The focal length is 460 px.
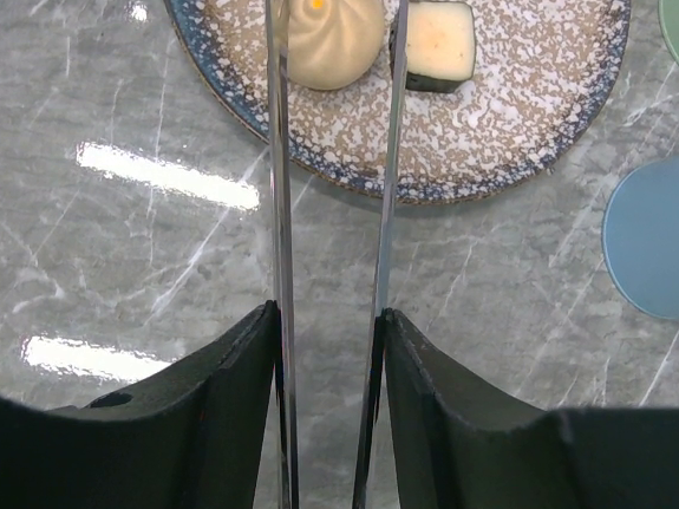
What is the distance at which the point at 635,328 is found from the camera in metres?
0.296

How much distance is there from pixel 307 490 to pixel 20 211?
20.7 centimetres

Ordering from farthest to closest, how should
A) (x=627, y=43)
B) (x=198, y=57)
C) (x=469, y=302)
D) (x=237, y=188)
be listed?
(x=627, y=43) > (x=469, y=302) > (x=237, y=188) > (x=198, y=57)

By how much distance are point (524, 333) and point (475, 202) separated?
0.282 feet

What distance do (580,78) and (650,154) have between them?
78 mm

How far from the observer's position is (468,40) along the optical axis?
0.801ft

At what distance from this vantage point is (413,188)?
0.250 meters

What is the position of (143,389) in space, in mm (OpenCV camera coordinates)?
(-35, 24, 83)

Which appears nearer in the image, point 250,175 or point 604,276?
point 250,175

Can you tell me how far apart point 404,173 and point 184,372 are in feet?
0.621

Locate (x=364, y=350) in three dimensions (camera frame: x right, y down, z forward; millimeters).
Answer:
(14, 54, 260)

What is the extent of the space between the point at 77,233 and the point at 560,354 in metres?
0.285

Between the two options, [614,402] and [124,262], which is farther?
[614,402]

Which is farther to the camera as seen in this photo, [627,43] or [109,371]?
[627,43]

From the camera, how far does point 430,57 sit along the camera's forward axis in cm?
24.1

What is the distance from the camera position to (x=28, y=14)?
0.769ft

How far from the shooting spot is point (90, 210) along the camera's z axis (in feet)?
0.773

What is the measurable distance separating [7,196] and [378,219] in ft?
0.620

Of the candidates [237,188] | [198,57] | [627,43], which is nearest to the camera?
[198,57]

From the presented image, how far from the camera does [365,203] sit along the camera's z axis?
26.4 centimetres

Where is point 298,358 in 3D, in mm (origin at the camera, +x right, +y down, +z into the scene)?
(-23, 57, 253)

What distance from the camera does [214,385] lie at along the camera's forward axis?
8.5cm

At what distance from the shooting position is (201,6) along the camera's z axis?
0.777ft
